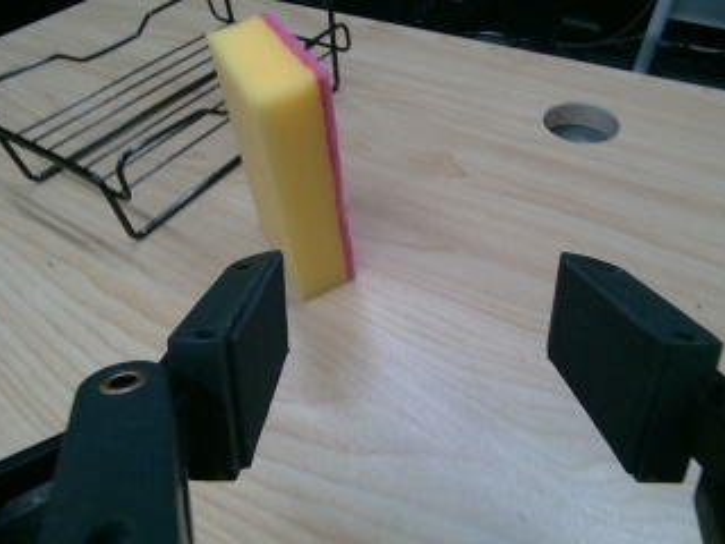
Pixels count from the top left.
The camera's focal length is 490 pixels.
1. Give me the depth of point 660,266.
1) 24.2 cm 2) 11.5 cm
1
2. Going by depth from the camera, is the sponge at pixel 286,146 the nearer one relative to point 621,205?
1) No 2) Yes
2
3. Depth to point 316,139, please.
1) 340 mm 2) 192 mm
2
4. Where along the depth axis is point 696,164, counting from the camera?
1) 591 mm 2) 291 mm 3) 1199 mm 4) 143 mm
2
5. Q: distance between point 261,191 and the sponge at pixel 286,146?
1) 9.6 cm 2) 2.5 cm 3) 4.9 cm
3
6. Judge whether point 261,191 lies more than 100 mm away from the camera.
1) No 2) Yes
2
